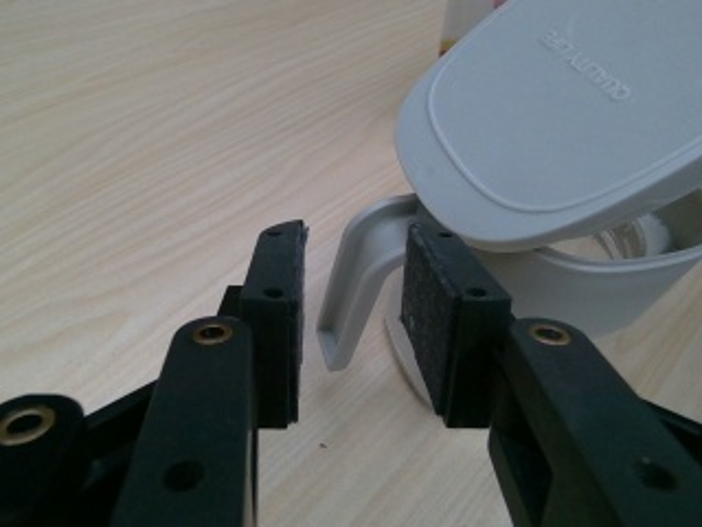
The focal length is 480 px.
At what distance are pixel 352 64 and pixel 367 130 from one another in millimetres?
90

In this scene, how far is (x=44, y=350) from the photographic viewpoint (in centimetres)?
19.7

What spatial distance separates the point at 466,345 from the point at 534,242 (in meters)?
0.050

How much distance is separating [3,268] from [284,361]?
0.685 ft

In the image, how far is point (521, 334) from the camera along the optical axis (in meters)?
0.076

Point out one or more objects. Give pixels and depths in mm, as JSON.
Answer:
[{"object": "grey collar", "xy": [617, 288], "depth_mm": 135}, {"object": "curved handle", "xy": [356, 288], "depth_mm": 160}]

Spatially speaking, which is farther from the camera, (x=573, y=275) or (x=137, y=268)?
(x=137, y=268)

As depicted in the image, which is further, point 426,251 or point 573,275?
point 573,275

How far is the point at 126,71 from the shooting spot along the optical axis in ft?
1.120

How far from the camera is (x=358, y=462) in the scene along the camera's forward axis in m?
0.187

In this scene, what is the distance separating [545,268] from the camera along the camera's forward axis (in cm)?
13.0

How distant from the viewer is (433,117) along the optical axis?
0.495ft

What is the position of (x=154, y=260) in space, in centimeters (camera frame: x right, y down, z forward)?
(-9.9, -0.2, 23.5)

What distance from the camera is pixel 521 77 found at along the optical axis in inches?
5.57

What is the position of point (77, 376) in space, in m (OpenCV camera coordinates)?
(-0.114, 0.047, 0.192)

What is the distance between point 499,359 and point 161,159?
0.259m

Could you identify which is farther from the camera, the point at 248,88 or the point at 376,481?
the point at 248,88

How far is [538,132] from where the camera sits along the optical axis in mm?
130
